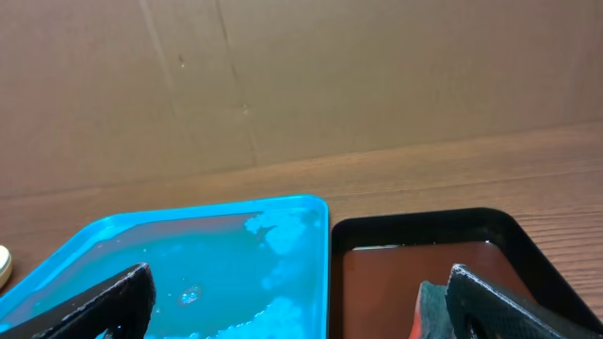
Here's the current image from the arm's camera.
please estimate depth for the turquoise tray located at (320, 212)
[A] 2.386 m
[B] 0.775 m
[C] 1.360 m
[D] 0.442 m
D

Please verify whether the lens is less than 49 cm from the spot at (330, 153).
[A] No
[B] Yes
A

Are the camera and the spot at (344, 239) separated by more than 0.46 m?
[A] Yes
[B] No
B

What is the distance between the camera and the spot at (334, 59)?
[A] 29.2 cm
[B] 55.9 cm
B

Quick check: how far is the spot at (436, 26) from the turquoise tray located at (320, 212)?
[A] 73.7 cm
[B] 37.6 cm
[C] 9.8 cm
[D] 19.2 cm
B

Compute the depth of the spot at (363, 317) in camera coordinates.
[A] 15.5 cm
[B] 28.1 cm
B

